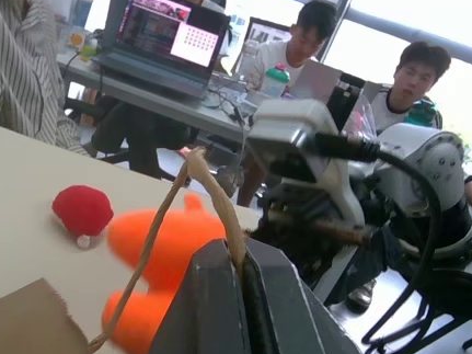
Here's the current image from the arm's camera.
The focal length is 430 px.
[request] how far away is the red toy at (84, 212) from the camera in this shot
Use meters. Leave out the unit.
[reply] 0.462
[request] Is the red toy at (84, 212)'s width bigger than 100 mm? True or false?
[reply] False.
